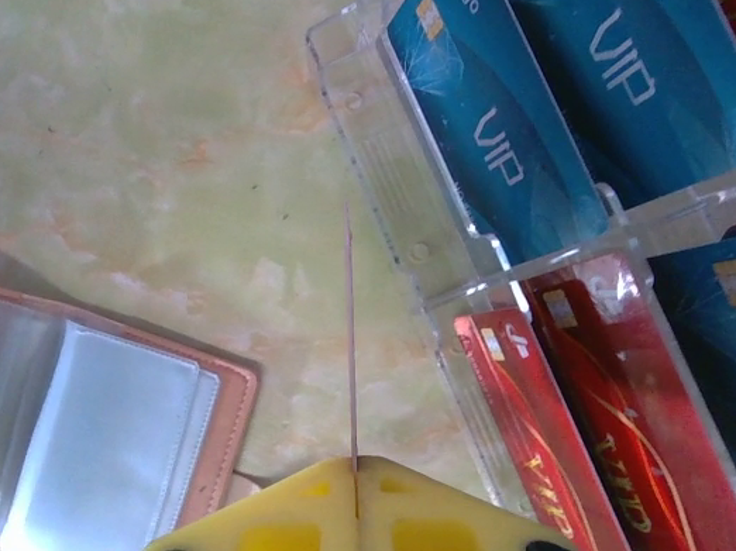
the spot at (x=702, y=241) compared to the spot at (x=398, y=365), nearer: spot at (x=702, y=241)
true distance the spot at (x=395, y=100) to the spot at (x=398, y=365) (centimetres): 10
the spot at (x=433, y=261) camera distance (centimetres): 20
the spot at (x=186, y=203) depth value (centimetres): 21
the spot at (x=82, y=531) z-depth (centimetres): 21
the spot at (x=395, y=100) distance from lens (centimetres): 21
